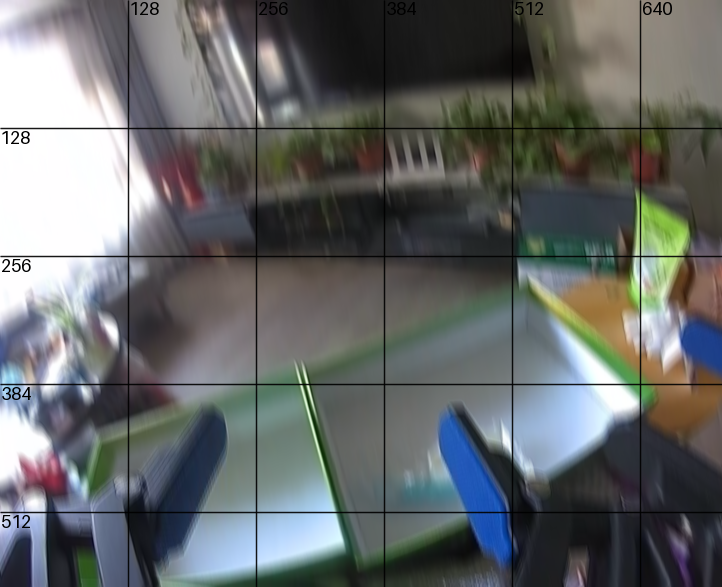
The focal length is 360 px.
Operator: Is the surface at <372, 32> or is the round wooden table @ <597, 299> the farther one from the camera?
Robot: The surface at <372, 32>.
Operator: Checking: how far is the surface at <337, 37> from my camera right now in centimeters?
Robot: 129.0 cm.
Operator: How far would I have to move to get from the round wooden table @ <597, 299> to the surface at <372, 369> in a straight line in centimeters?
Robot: 50.5 cm.
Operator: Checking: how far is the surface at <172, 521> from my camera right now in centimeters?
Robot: 6.3 cm.
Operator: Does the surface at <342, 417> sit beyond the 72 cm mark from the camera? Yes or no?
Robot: No.
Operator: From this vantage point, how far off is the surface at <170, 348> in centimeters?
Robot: 159.0 cm.
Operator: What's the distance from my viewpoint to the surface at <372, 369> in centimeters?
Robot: 38.0 cm.
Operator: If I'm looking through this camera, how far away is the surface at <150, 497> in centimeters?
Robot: 6.2 cm.
